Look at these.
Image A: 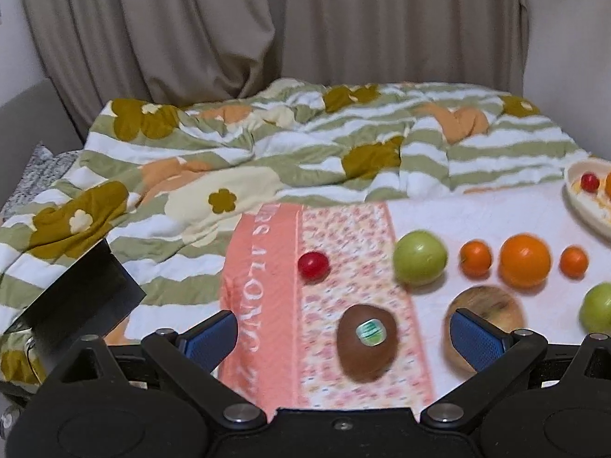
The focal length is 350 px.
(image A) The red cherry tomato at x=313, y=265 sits 35.5 cm from the camera.
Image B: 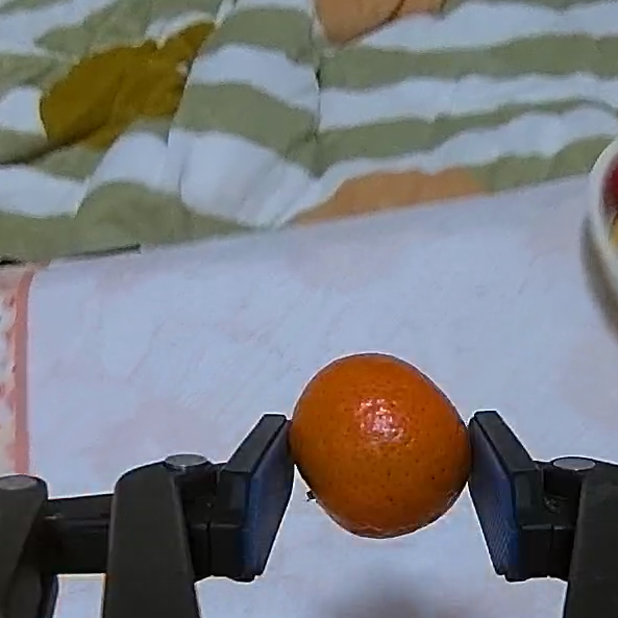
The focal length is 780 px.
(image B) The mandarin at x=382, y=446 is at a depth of 13.4 cm.
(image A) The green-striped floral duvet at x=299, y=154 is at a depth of 90.9 cm.
